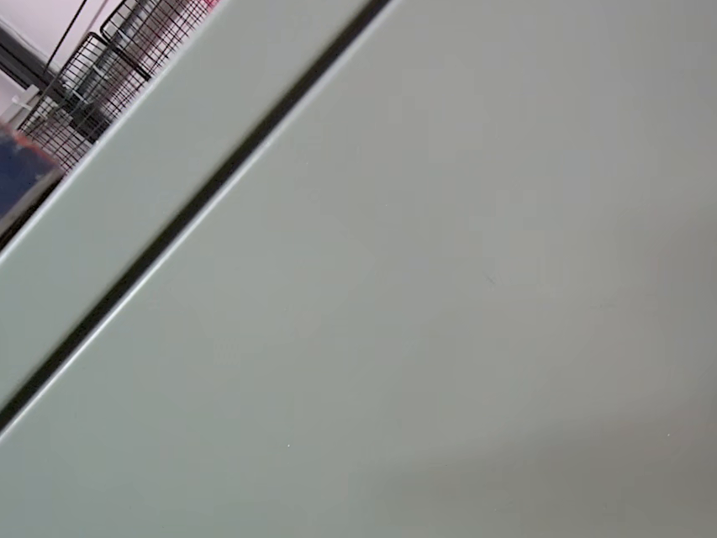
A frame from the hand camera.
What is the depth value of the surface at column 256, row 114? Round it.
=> It's roughly 13cm from the lens.
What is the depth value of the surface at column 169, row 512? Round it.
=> It's roughly 16cm from the lens.
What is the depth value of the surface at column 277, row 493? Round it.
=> It's roughly 17cm from the lens.
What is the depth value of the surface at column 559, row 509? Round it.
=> It's roughly 20cm from the lens.
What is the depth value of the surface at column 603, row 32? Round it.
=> It's roughly 13cm from the lens.
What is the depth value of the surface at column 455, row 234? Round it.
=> It's roughly 15cm from the lens.
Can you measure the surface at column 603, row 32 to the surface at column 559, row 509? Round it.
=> That's roughly 15cm.
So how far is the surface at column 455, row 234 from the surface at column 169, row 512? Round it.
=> Around 11cm.
